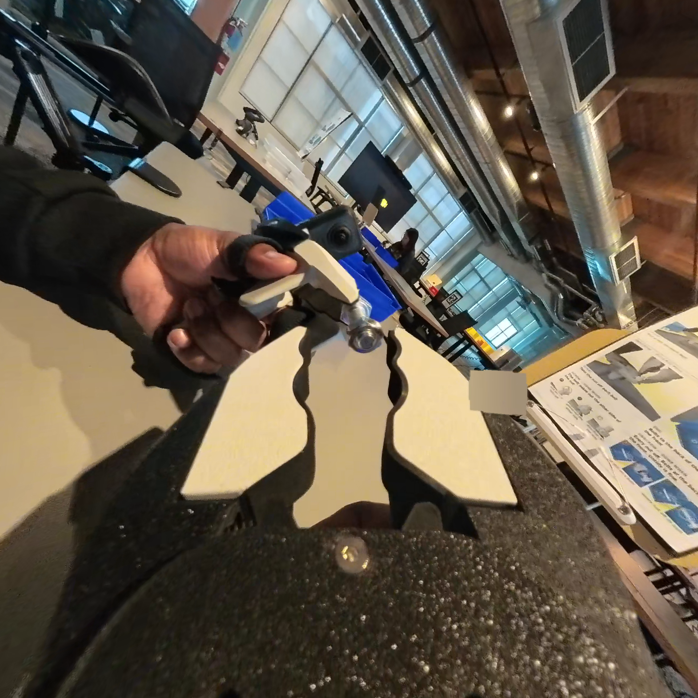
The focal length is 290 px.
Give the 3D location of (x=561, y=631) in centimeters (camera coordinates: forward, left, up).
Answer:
(4.1, -3.0, -3.9)

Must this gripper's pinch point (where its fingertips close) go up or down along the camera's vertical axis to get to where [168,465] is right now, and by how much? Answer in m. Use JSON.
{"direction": "down", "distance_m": 0.037}

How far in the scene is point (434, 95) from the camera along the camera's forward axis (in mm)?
4511

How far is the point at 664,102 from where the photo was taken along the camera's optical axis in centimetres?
259.8

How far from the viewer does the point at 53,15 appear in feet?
9.571

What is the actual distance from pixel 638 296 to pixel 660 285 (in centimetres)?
53.1

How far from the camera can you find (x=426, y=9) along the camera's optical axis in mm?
3361

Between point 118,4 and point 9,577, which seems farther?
point 118,4

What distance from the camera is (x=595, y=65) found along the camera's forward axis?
6.945ft

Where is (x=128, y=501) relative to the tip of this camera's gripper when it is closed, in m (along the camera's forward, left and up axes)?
(-0.084, 0.044, -0.041)

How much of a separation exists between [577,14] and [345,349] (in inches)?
116.28

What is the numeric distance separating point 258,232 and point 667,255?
540.1 centimetres

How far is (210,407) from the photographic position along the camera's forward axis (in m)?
0.081

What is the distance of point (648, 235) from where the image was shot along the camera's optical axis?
12.465 feet

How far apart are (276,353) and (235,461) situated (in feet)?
0.146

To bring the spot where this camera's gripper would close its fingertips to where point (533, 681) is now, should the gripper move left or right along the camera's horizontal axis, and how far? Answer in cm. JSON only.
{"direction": "right", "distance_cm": 2.4}

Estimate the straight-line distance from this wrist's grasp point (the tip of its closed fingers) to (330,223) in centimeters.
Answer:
16.5

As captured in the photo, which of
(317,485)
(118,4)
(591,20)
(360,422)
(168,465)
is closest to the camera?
(168,465)

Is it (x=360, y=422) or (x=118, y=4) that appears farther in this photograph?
(x=118, y=4)

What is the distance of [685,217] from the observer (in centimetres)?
325.2

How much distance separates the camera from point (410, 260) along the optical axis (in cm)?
391.6

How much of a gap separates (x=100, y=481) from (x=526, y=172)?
617.3cm

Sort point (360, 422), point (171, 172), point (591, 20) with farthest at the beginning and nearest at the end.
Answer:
1. point (591, 20)
2. point (171, 172)
3. point (360, 422)

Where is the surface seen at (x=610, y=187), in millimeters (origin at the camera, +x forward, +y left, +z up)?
(3057, -2731, 1683)

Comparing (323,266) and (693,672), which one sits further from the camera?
(693,672)

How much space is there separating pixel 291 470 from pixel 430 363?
0.187 feet

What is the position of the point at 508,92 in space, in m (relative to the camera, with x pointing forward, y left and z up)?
(3.752, -2.043, 3.291)
